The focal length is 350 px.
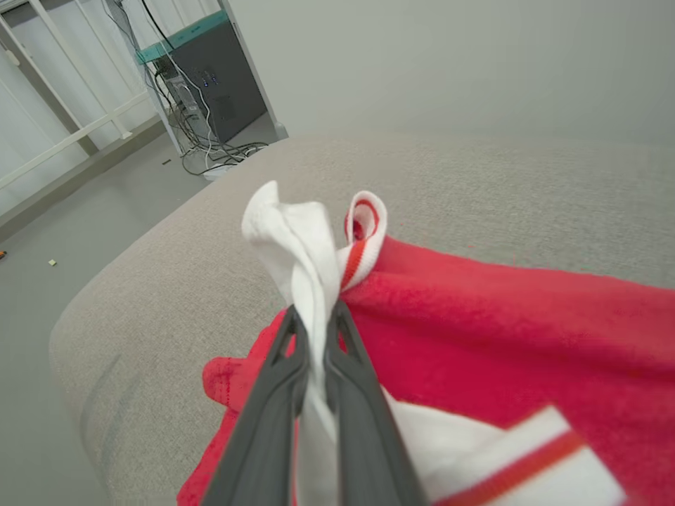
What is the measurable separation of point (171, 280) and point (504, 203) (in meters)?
0.334

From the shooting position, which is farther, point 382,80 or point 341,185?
point 382,80

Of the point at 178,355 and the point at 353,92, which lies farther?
the point at 353,92

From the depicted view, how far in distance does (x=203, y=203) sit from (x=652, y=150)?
51.1 centimetres

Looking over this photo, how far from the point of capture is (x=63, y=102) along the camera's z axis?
1602mm

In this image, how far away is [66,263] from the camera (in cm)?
120.5

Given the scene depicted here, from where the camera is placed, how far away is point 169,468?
0.717 ft

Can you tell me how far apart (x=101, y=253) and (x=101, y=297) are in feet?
3.159

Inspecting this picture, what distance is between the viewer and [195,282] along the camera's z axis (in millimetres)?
345

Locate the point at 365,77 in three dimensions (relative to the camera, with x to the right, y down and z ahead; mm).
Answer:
(59, -376, 744)

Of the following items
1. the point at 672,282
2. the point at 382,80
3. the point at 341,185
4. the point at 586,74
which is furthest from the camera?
the point at 382,80

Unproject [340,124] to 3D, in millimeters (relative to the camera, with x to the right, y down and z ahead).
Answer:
(7, -323, 869)

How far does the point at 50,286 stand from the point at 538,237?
144.3 cm

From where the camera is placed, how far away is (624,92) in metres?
0.504

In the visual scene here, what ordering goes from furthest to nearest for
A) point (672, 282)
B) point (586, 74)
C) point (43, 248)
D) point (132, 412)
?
point (43, 248) > point (586, 74) > point (132, 412) > point (672, 282)

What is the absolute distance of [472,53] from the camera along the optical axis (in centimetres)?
58.8

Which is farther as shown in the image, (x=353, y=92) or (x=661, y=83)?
(x=353, y=92)

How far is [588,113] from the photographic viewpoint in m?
0.548

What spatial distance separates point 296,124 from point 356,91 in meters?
0.243

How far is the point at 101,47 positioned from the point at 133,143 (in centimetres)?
49.1

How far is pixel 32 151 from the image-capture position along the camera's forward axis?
5.186 feet

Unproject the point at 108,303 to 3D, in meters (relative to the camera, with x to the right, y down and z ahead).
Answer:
(-0.264, 0.058, 0.378)

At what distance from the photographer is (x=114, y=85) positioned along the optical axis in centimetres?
173.9
